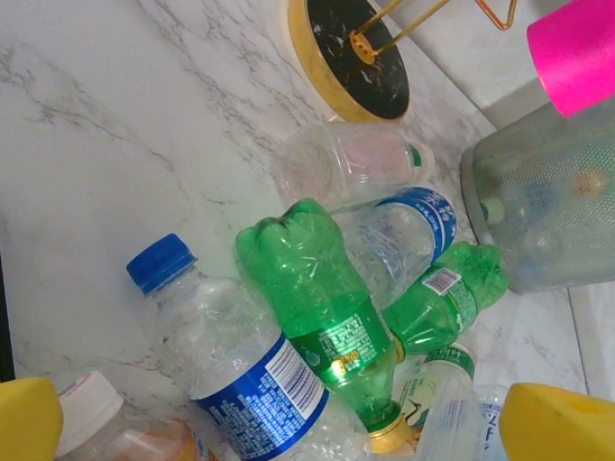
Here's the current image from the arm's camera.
Let me know whether the blue label at (268, 408) exceeds 40 millimeters in width. Return a boolean. -> True
Tell me: the blue-capped bottle at (301, 443) or the green bottle at (293, 258), which is nearer the camera? -> The blue-capped bottle
Give me the depth of the blue label at (268, 408). -> 199 millimeters
